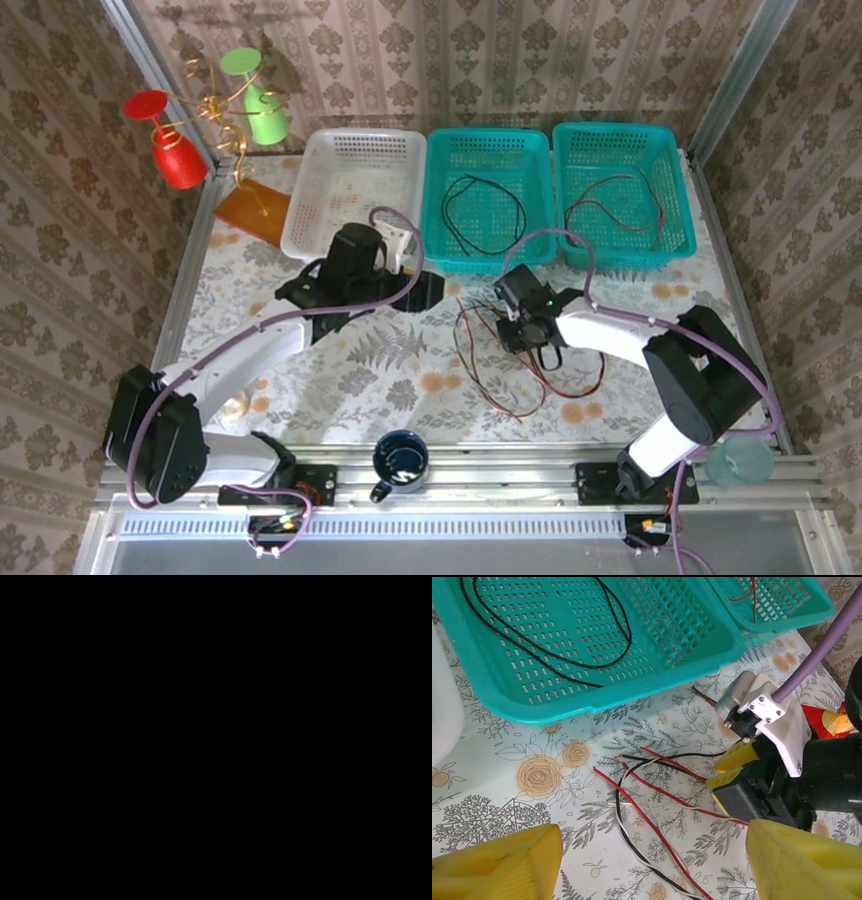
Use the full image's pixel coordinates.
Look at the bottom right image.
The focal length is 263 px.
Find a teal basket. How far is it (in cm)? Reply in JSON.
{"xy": [634, 688], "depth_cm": 20.3}
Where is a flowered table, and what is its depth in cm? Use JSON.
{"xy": [500, 780], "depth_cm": 23.7}
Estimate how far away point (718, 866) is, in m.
0.290
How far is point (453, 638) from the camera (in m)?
0.162
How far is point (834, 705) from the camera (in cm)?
51.5
